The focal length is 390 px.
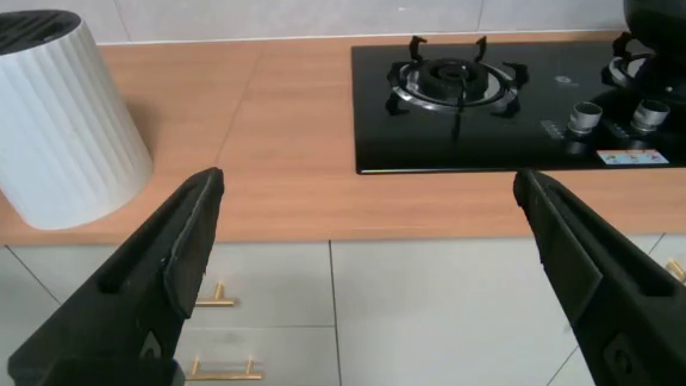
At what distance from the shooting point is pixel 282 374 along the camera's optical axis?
0.750 metres

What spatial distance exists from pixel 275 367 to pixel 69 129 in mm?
537

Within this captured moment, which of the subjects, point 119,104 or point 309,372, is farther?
point 309,372

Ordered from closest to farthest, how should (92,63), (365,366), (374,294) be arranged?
(92,63)
(374,294)
(365,366)

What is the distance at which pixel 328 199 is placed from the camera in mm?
467

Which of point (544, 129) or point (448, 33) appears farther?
point (448, 33)

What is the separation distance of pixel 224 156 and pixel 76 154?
0.580 ft

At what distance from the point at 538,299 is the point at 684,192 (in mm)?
224

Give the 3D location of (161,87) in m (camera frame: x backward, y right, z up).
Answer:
(-0.690, -0.324, 0.188)

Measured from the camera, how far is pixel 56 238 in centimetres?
42.7

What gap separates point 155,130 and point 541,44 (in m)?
0.755

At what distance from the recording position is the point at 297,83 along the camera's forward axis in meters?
0.688

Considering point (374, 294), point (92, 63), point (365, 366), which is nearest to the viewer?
point (92, 63)

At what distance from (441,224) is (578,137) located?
281mm

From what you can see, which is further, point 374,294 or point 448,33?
point 448,33

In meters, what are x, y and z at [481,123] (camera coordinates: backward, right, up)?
(-0.579, 0.207, 0.104)

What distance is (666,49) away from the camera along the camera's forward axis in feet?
1.912

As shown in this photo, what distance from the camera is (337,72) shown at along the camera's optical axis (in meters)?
0.720

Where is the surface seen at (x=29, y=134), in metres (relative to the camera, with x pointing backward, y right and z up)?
(-0.358, -0.292, 0.055)

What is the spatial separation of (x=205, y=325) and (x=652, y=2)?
36.98 inches

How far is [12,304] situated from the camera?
53.2cm

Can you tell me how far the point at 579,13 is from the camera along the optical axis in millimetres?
849

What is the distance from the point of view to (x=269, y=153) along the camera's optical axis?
1.758ft
